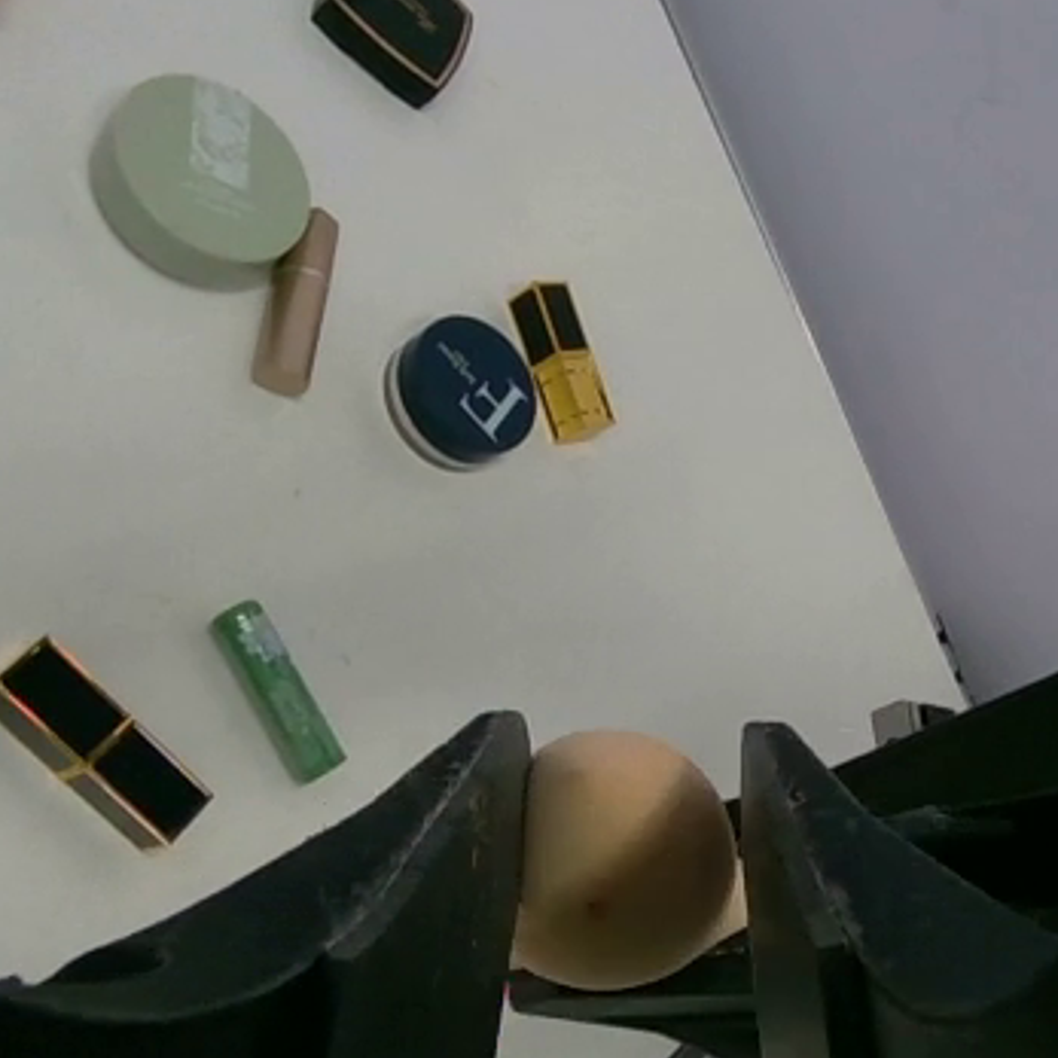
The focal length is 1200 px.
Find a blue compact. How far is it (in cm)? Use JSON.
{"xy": [458, 388], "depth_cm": 50.3}
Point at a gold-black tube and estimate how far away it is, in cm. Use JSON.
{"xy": [96, 742], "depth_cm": 36.8}
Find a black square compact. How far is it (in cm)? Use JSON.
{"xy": [391, 10], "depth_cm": 54.0}
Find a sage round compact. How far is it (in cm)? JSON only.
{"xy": [202, 178], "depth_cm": 43.7}
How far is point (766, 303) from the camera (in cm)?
72.7
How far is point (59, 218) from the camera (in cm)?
42.3
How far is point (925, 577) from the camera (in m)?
0.830
